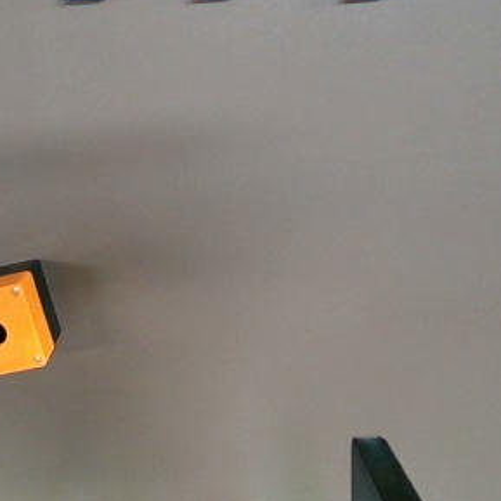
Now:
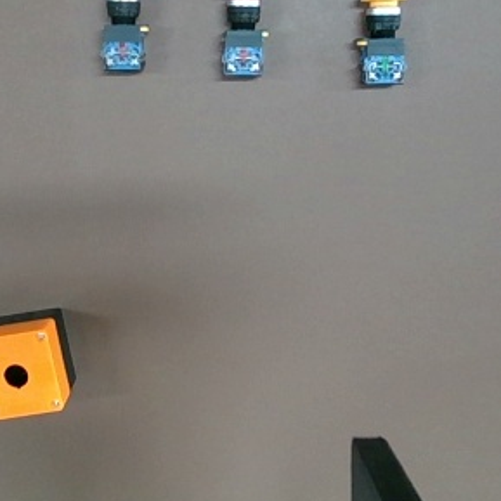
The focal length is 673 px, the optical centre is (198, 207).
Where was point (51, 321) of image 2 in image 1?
[27, 274]
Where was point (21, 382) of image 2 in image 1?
[0, 339]
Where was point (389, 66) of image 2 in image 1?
out of view
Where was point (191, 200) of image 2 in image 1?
[168, 136]
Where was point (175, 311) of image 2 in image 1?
[160, 256]
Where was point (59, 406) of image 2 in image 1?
[42, 362]
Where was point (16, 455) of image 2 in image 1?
[6, 411]
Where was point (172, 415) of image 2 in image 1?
[163, 363]
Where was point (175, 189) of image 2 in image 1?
[151, 126]
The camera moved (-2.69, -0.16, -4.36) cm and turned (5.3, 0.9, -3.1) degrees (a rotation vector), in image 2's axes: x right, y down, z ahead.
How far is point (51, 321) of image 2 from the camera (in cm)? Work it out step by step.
Match in image 1: (27, 274)
Lens distortion: small
Corrected for the turn = (27, 274) rotated by (-5.3, -0.9, 3.1) degrees = (8, 328)
Shift in x = 8 - 51 = -43 px
Pixels from centre = 8 - 198 = -190 px
Depth = (focal length · move right - pixels from centre · move ahead) / shift = (673 · (-2.69) - (-190) · (-4.36)) / (-43) = (-1810.37 - 828.4) / (-43) = -2638.77 / (-43) = 61.4 cm
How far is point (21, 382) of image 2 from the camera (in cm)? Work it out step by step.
Match in image 1: (0, 339)
Lens distortion: small
Corrected for the turn = (0, 339) rotated by (-5.3, -0.9, 3.1) degrees = (-25, 394)
Shift in x = -25 - 21 = -46 px
Pixels from centre = -25 - 198 = -223 px
Depth = (focal length · move right - pixels from centre · move ahead) / shift = (673 · (-2.69) - (-223) · (-4.36)) / (-46) = (-1810.37 - 972.28) / (-46) = -2782.65 / (-46) = 60.5 cm
